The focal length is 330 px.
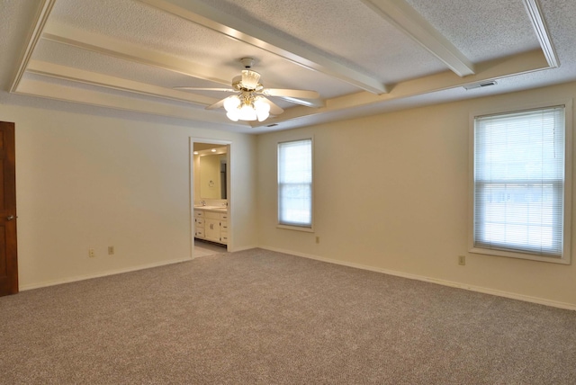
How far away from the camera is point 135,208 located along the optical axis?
16.3ft

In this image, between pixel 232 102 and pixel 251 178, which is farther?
pixel 251 178

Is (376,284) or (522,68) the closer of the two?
(522,68)

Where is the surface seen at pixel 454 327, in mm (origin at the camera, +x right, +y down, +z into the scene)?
(1450, 1183, 2863)

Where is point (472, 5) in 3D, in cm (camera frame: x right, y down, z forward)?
(121, -123, 215)

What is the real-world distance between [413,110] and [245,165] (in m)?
3.26

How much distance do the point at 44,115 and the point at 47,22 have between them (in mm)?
2376

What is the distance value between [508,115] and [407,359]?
2.86 meters

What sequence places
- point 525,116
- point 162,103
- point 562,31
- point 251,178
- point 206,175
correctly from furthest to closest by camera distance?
point 206,175 → point 251,178 → point 162,103 → point 525,116 → point 562,31

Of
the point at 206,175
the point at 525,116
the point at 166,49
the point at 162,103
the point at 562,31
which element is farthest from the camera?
the point at 206,175

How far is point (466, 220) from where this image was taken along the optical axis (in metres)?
3.94

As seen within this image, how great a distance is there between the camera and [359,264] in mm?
4973

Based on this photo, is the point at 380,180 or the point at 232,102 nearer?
the point at 232,102

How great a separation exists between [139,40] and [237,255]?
3.93m

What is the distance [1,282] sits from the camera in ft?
12.3

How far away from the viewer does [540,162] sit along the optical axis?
342 cm

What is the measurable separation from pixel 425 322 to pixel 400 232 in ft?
5.56

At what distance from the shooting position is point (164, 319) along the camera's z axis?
10.1 ft

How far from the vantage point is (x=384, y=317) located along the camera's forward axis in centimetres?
310

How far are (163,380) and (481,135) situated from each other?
397 cm

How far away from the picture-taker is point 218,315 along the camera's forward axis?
318cm

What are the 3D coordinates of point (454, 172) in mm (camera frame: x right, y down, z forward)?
(2040, -249, 4027)

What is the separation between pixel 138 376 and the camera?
2.19m
